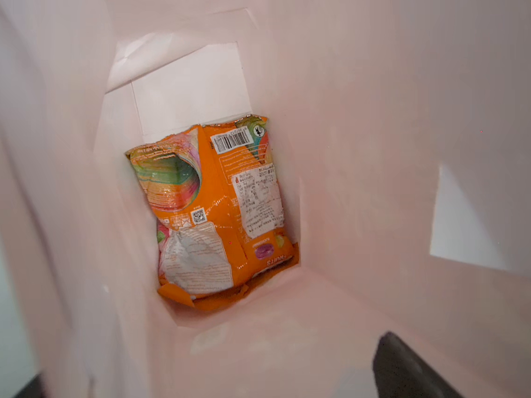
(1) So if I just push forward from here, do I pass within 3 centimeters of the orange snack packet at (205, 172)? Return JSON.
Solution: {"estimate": false}
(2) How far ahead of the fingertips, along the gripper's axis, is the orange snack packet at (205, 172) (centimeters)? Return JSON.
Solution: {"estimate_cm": 17.5}
